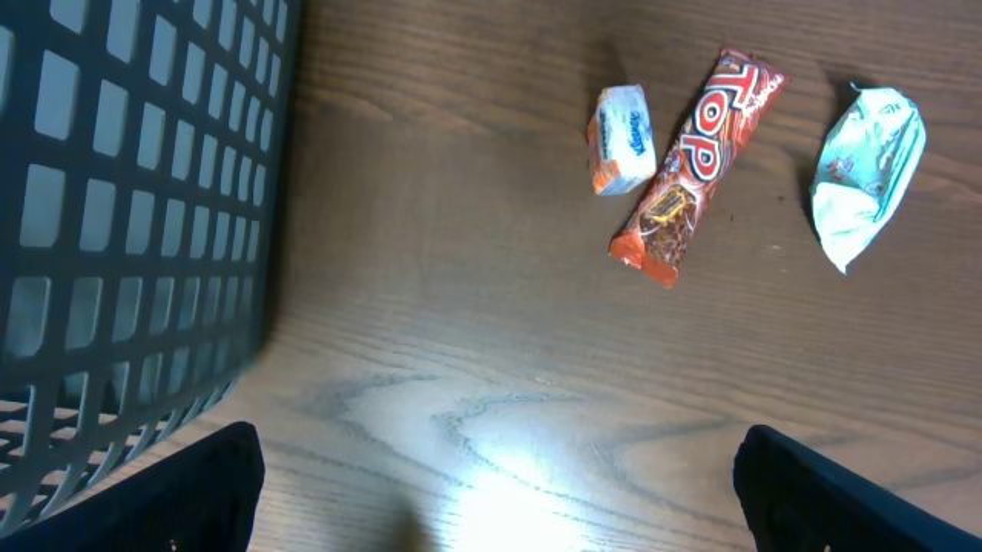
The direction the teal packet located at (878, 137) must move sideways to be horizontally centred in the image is left.
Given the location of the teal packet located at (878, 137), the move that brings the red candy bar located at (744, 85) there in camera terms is 7 centimeters to the right, 4 centimeters down and 2 centimeters back.
